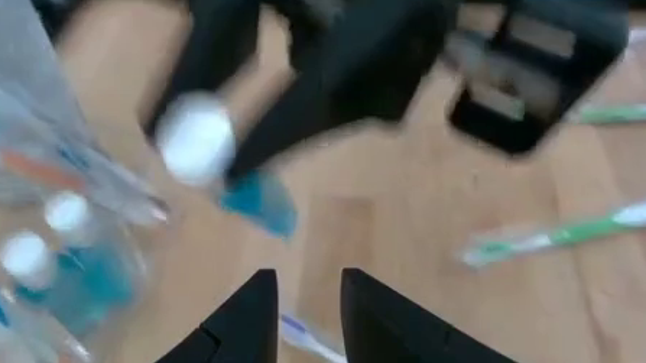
> With y measured upward from the image's bottom edge, which of the green toothbrush at pixel <636, 217> or the blue-bristled toothbrush at pixel <295, 333> comes first when sorting by y descending?
the green toothbrush
> If I put my fingers on the left side of the white cap at pixel <25, 258>, from the camera's view, are they between the white cap at pixel <25, 258> and the blue-bristled toothbrush at pixel <295, 333>?
no
> Which object has less sideways clearance from the picture's right border, the blue-bristled toothbrush at pixel <295, 333> or the green toothbrush at pixel <636, 217>?
the green toothbrush
> Two claims: the white cap at pixel <25, 258> is to the left of the green toothbrush at pixel <636, 217>, or the white cap at pixel <25, 258> is to the right of the green toothbrush at pixel <636, 217>, from the camera's view. Which direction appears in the false claim: right or left?
right
> Reading the picture downward from its upper edge, which comes last, the white cap at pixel <25, 258> or the blue-bristled toothbrush at pixel <295, 333>?
the blue-bristled toothbrush
